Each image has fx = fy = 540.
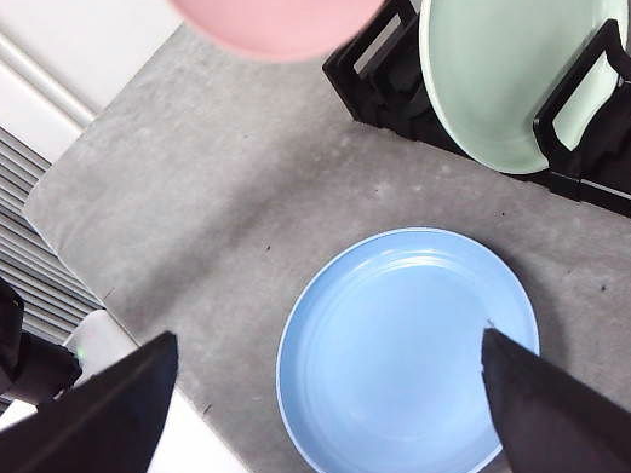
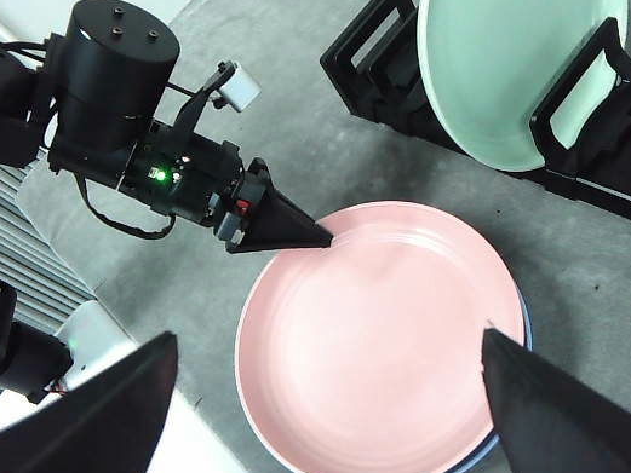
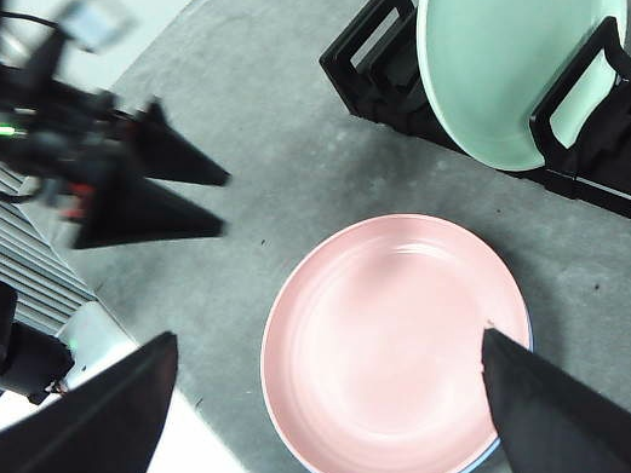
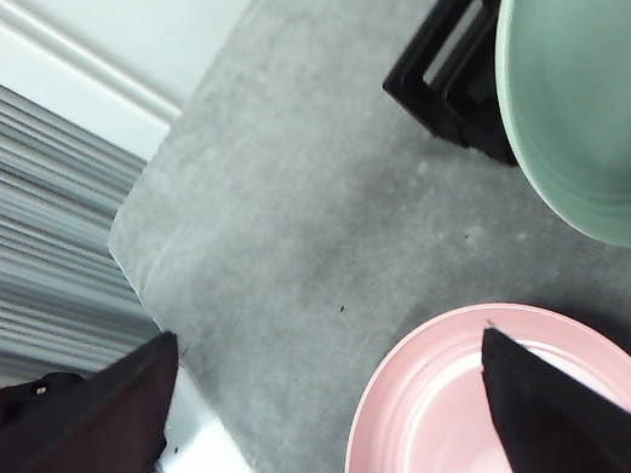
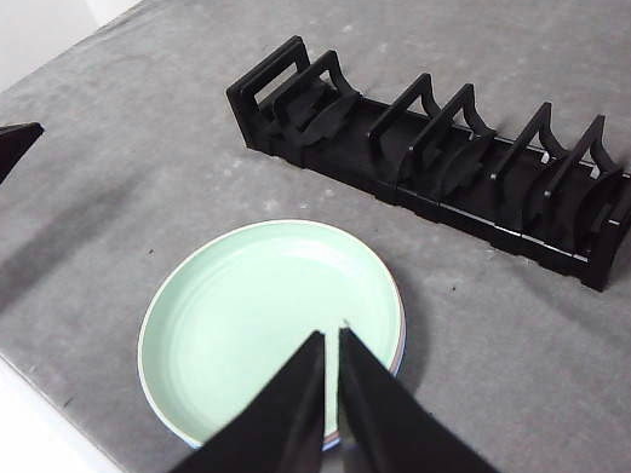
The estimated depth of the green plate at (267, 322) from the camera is 0.460 meters.
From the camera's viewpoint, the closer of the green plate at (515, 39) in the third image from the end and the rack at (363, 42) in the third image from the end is the green plate.
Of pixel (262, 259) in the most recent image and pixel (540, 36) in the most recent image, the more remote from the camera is pixel (540, 36) in the most recent image.
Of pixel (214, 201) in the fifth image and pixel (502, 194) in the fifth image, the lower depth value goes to pixel (502, 194) in the fifth image.
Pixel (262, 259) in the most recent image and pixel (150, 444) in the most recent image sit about 0.171 meters from each other.
